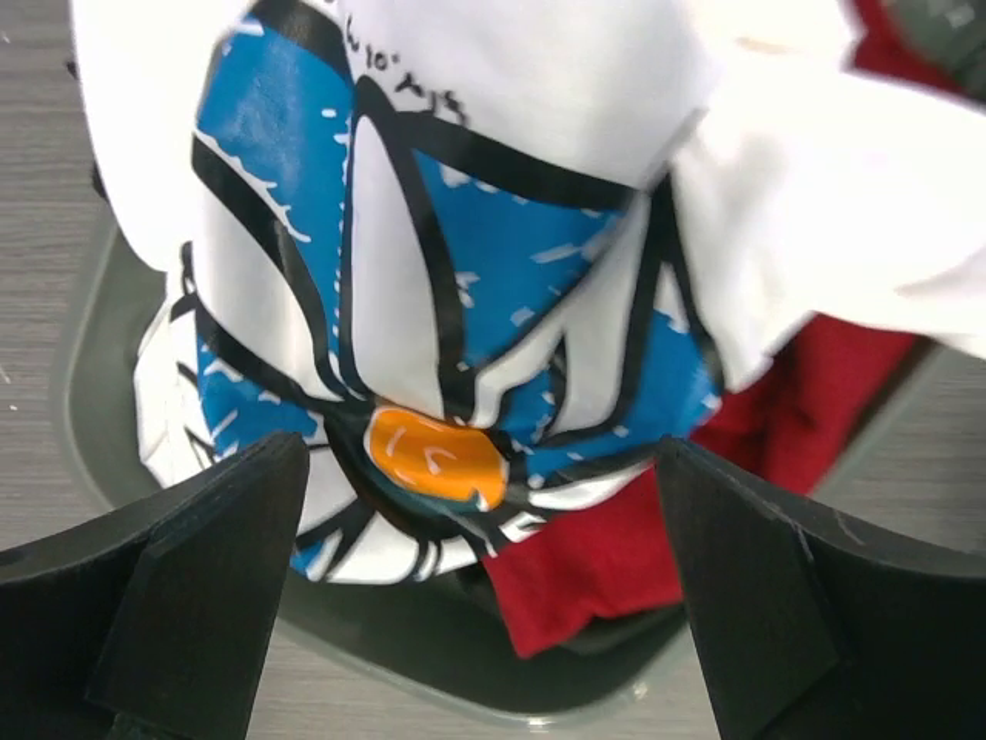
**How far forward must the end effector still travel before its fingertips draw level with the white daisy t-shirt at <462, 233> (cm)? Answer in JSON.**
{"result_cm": 3.6}

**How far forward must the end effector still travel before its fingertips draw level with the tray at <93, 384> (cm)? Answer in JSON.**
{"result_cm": 6.6}

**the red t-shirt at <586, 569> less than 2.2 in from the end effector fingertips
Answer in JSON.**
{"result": false}

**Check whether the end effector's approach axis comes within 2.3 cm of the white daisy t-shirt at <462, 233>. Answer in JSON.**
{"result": false}

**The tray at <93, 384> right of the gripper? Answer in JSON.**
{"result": false}

